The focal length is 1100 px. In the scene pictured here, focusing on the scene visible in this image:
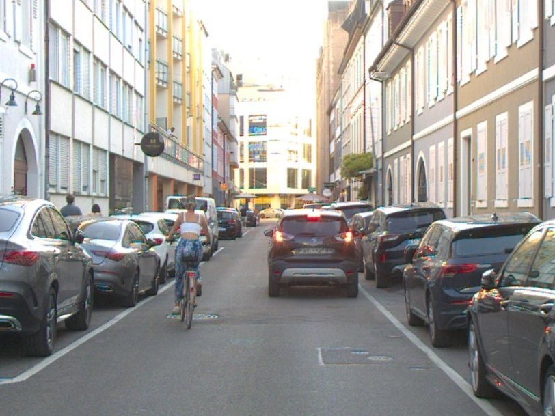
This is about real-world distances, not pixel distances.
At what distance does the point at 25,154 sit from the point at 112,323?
40.5 feet

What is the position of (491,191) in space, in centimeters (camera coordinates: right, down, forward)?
(561, -41, 2879)

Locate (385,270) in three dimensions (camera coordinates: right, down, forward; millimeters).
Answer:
(2248, 1255, 22964)

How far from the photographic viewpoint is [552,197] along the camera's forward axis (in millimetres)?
22219

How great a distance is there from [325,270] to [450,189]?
16.2 meters

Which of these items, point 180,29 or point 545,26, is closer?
point 545,26

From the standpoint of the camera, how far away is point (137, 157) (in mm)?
46512

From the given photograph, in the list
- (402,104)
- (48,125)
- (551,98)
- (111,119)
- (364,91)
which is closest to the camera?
(551,98)

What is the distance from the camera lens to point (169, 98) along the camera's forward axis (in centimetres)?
6374

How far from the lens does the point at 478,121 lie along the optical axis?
30.9 metres

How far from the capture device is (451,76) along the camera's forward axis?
3564cm

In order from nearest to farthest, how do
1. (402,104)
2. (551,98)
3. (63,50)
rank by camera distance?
1. (551,98)
2. (63,50)
3. (402,104)

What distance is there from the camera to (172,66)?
6368 centimetres

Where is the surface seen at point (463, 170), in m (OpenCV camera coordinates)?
(5.61, -1.08, 33.21)

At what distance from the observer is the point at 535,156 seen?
23.9 metres

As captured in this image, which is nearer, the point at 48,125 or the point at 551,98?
the point at 551,98

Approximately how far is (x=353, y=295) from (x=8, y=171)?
27.9 feet

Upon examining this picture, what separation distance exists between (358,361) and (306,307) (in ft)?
22.9

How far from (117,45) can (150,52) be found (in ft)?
45.3

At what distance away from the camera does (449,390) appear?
32.3 ft

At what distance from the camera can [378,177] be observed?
199 feet

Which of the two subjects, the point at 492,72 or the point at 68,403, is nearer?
the point at 68,403

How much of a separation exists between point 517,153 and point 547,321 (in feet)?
64.0
